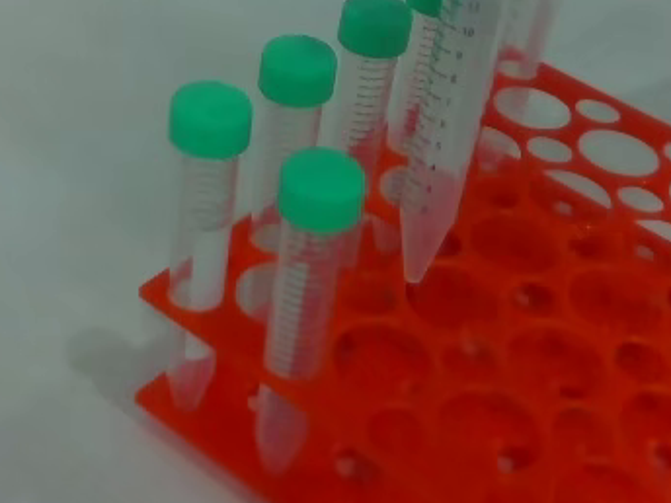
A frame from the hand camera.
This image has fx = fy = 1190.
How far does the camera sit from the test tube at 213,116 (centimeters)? 28.3 centimeters
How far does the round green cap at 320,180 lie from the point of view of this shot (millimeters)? 272 millimeters
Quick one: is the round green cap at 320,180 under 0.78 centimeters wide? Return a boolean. false
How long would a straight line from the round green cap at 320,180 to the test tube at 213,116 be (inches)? 1.3 inches
